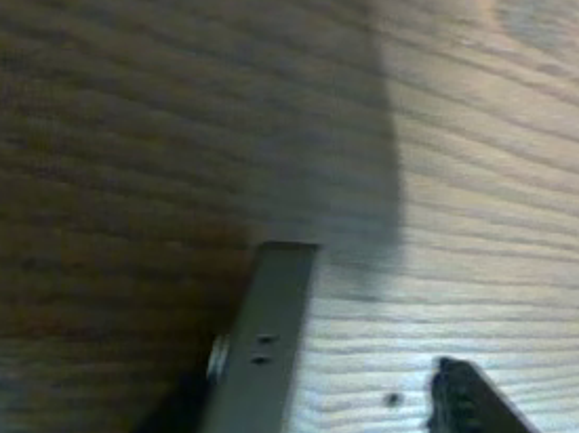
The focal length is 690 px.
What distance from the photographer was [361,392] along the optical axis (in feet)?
0.392

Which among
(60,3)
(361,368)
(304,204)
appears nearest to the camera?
(60,3)

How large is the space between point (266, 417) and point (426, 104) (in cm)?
5.3

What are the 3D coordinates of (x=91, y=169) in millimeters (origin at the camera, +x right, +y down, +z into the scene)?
(-21, -5, 75)

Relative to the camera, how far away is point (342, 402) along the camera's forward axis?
0.385 feet

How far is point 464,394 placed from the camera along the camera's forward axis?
0.273 ft

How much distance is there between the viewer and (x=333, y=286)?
10.4cm

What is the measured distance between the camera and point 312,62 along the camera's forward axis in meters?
0.085

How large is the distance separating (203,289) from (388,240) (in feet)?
0.104

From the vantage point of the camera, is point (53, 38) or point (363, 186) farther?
point (363, 186)

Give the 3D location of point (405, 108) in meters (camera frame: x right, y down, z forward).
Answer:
(0.017, -0.016, 0.097)

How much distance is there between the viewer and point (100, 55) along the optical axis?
0.070 metres

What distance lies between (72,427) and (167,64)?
47 mm

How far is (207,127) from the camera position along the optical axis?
0.266 ft

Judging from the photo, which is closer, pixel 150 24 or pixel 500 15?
pixel 150 24

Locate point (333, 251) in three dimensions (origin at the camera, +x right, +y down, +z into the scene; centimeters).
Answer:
(0.7, 0.5, 10.1)

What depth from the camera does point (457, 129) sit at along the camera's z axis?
105 millimetres

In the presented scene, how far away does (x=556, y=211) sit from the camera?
0.131 metres

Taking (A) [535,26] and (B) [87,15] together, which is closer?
(B) [87,15]

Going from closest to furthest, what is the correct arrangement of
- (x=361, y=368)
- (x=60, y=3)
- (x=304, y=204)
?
(x=60, y=3), (x=304, y=204), (x=361, y=368)

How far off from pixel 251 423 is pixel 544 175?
0.267ft

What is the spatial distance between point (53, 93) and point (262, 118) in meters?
0.025
